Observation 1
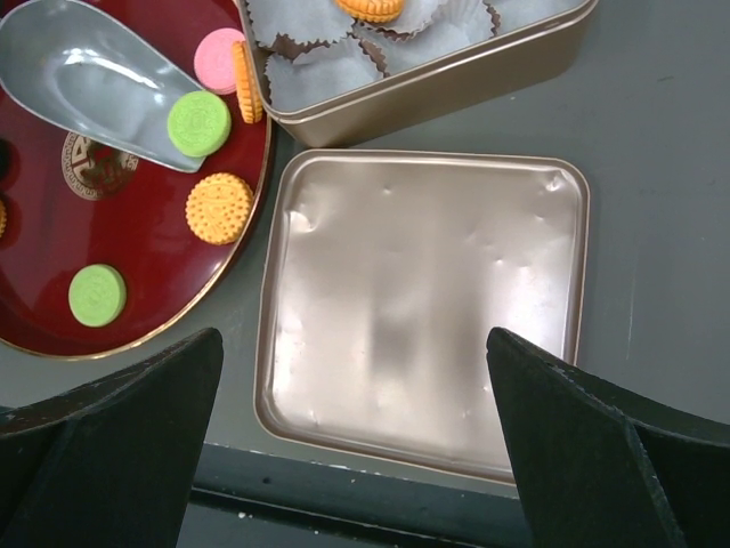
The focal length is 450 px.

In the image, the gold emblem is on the left.
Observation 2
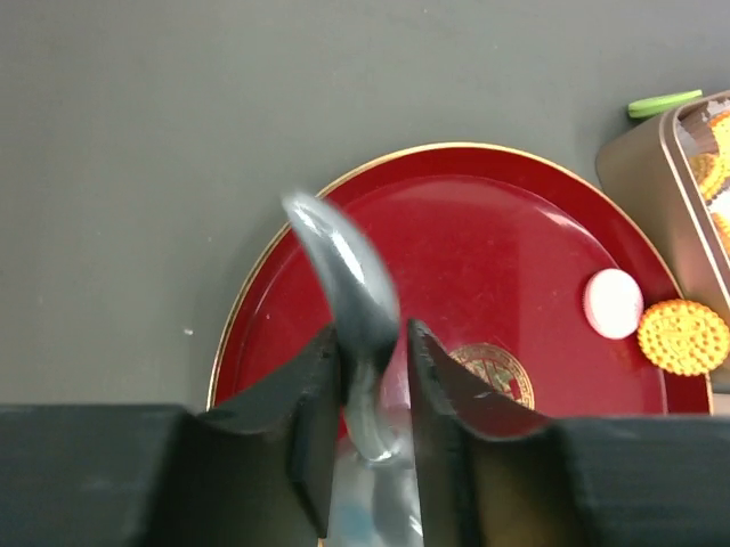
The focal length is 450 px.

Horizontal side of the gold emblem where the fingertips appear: left
